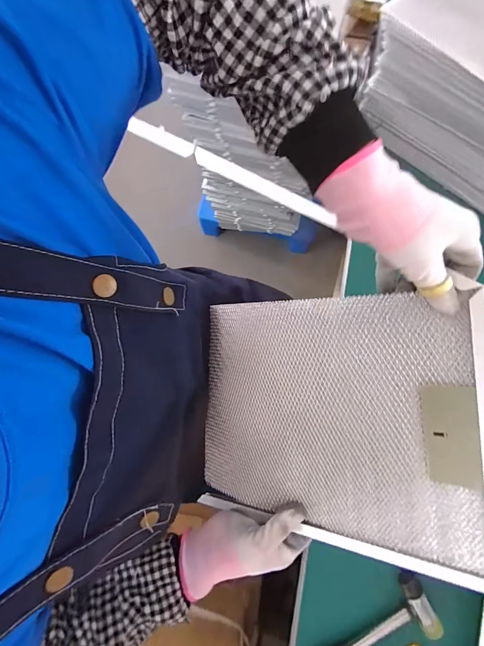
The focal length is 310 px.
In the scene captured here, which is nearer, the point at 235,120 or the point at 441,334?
the point at 441,334

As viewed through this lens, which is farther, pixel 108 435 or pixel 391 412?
pixel 391 412

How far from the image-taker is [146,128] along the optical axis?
41.1 centimetres

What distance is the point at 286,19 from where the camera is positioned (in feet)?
0.57

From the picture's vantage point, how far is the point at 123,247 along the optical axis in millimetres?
240

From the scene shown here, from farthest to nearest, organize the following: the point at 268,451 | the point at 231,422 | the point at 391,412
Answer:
1. the point at 231,422
2. the point at 268,451
3. the point at 391,412

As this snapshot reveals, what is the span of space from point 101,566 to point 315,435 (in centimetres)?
21.6

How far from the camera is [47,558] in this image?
8.66 inches

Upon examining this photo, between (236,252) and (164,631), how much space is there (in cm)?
111.7

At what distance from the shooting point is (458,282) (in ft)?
0.81

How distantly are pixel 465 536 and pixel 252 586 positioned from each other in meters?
0.53

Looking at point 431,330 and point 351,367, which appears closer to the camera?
point 431,330

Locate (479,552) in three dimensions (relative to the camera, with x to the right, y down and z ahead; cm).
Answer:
(20.5, 19.5, 28.1)

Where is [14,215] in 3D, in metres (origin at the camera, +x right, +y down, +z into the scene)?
(-0.116, -0.056, 0.160)

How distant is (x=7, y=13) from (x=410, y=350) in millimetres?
342

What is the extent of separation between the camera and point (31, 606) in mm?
218

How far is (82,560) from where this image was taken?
23.8 centimetres

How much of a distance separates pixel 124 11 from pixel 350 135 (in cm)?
15.6

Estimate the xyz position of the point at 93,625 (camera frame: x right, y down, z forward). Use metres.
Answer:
(-0.152, 0.310, 0.360)

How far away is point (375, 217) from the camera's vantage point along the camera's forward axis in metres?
0.21

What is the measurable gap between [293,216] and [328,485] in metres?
0.76

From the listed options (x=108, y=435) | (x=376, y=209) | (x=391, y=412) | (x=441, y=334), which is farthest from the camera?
(x=391, y=412)

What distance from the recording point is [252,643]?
0.56m
